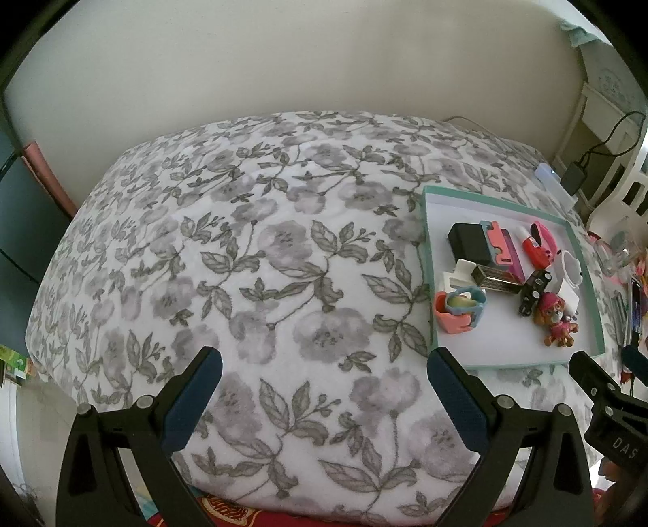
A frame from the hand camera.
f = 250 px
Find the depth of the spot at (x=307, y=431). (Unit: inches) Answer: 7.8 inches.
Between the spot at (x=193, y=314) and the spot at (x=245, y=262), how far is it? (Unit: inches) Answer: 3.5 inches.
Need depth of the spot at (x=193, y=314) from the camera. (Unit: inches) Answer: 10.3 inches.
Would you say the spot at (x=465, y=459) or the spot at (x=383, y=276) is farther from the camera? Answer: The spot at (x=383, y=276).
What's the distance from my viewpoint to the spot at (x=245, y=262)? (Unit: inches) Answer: 11.5 inches.
